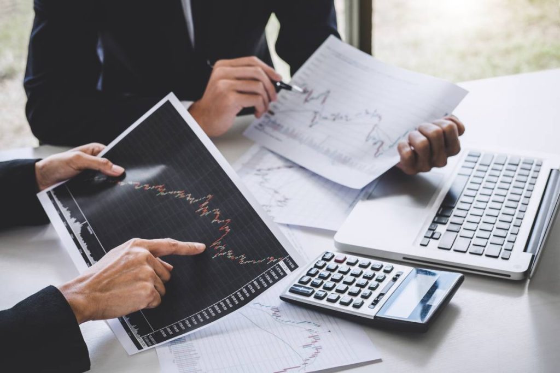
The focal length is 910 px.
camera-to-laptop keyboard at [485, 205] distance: 40.2 in
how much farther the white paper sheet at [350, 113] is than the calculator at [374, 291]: 12.2 in
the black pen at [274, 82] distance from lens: 50.7 in
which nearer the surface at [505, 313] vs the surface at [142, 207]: The surface at [505, 313]
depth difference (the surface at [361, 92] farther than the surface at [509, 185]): 6.7 in
